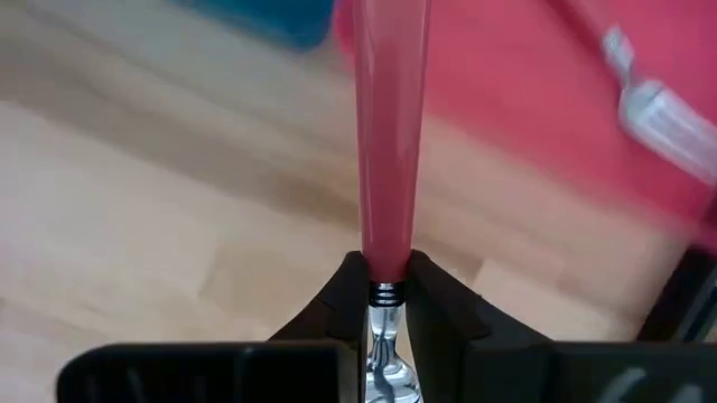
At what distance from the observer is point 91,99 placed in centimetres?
20.3

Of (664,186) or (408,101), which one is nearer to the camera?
(408,101)

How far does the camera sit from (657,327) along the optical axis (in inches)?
9.01

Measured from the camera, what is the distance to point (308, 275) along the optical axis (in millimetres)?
220

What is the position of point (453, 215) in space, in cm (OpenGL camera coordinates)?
(5.7, -0.7, -21.9)

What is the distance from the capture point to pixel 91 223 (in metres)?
0.211

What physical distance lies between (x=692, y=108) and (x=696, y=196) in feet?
0.176

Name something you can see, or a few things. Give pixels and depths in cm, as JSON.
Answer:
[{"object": "pink-handled silver utensil", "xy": [390, 133], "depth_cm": 8.6}, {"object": "red plastic tray", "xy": [527, 123], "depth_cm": 21.3}, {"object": "blurred silver utensil", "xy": [662, 106], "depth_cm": 20.7}]

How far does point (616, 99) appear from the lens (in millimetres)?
213

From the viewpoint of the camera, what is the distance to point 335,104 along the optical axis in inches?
8.19

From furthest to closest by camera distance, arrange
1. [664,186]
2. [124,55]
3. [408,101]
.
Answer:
[664,186], [124,55], [408,101]

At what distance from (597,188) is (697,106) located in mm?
75

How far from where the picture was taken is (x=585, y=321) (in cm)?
23.1

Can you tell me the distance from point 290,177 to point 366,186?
0.416 feet

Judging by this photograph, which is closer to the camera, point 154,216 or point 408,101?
point 408,101

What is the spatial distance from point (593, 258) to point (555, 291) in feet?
0.103

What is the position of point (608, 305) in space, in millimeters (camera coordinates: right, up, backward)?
(161, -65, -230)

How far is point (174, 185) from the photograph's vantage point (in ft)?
0.689
